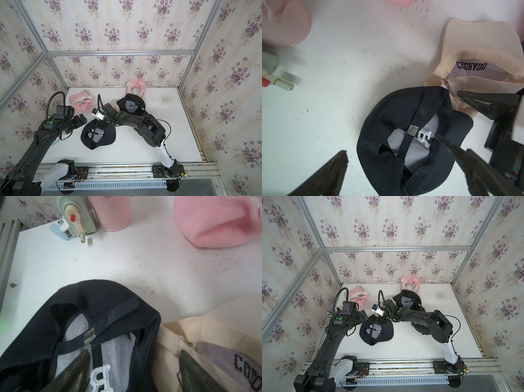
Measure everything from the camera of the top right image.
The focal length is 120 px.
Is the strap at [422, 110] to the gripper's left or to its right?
right
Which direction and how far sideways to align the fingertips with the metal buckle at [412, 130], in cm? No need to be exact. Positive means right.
1
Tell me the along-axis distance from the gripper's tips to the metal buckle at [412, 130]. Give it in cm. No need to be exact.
9
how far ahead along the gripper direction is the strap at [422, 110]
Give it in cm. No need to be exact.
10
